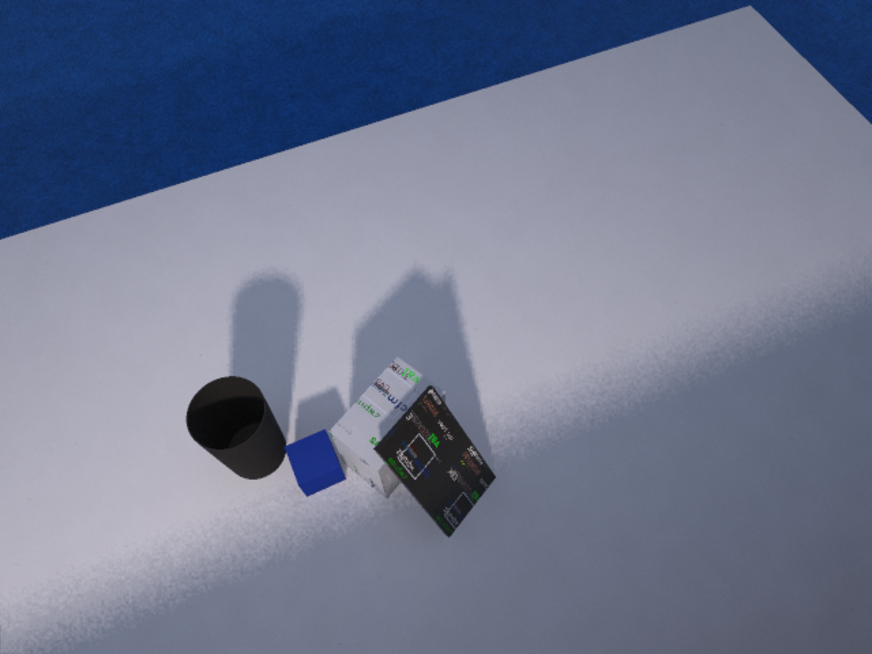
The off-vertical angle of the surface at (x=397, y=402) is 90 deg.
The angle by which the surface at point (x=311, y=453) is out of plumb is 90 deg.
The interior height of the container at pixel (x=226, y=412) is 5.9 in.
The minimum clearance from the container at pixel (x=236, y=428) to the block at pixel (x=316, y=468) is 0.4 in.
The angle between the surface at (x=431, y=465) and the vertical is 34 deg.
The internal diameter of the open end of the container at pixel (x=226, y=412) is 3.8 in.
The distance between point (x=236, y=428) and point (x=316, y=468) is 6.2 in.
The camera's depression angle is 62 deg.
